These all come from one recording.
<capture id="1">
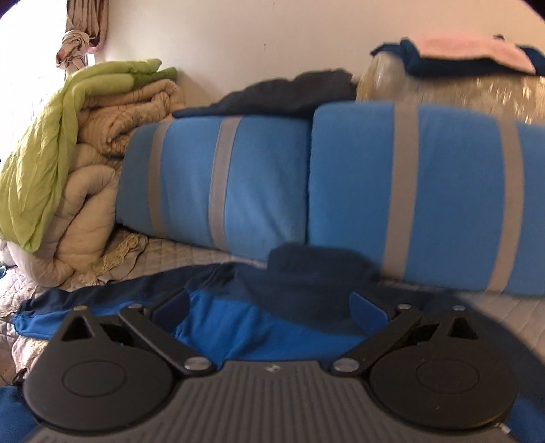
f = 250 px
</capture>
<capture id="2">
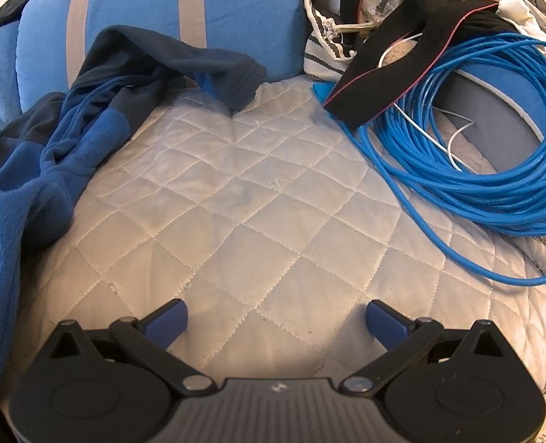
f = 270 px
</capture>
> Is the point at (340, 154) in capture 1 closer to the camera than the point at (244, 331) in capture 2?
Nope.
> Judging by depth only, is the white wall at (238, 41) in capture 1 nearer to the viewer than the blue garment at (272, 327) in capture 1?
Nope.
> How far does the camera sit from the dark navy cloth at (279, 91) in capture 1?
50.2 cm.
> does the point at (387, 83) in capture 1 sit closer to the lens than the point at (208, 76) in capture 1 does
Yep.
